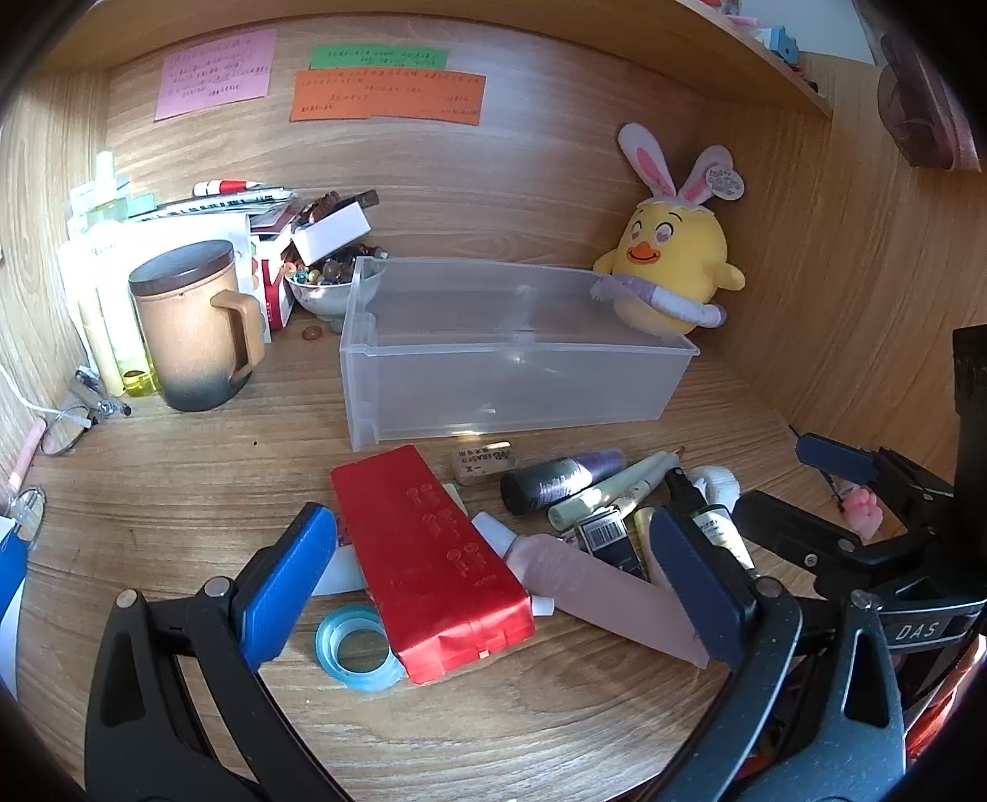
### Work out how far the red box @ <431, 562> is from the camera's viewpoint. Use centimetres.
14.3 centimetres.

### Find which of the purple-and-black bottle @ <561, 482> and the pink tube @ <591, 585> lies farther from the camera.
The purple-and-black bottle.

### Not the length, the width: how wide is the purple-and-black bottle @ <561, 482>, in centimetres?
2.4 centimetres.

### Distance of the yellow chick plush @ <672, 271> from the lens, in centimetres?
37.5 centimetres.

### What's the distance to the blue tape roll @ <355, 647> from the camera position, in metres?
0.135 metres.

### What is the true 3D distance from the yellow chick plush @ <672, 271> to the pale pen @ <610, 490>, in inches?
11.1 inches.

